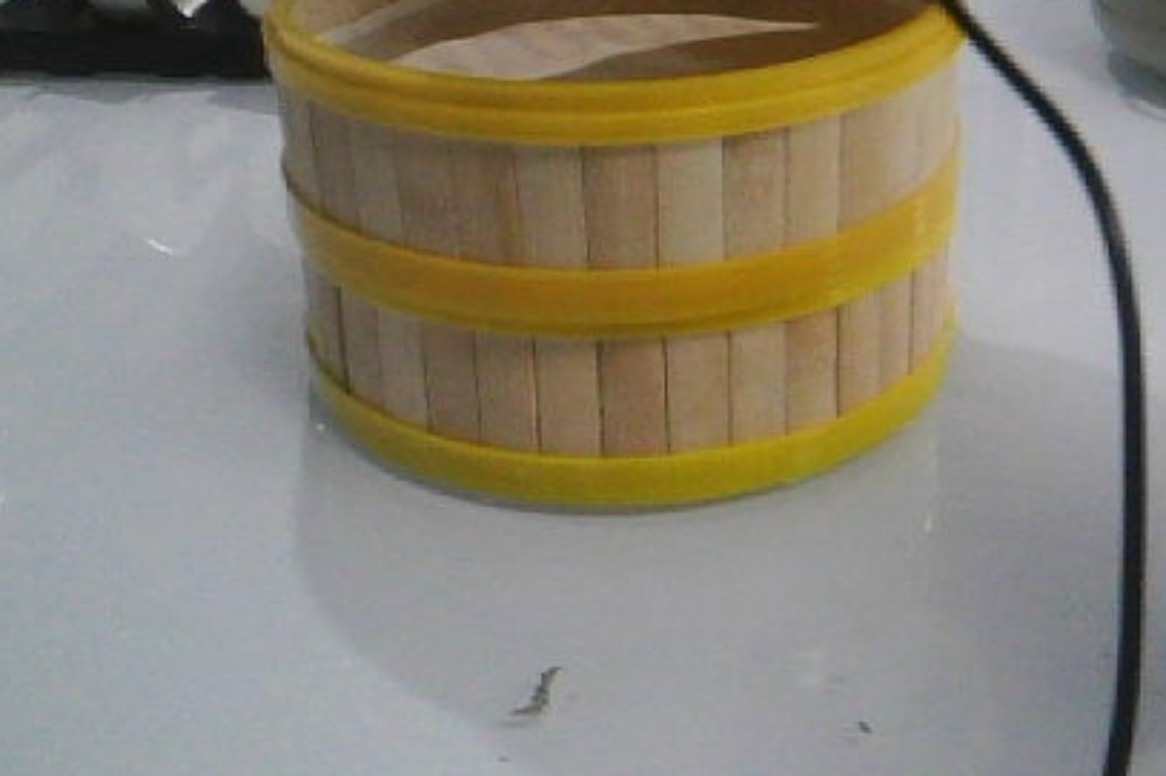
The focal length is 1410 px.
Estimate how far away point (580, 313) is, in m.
0.374
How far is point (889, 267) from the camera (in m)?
0.412
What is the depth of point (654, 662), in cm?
34.8
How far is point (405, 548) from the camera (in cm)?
39.3
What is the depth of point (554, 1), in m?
0.544
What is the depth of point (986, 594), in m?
0.371
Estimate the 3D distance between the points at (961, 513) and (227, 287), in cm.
30.0
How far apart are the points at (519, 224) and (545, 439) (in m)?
0.065
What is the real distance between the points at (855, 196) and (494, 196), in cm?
9.8
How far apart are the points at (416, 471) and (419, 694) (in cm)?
8.8
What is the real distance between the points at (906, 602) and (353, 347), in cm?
17.8
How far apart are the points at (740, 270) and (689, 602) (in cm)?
8.8
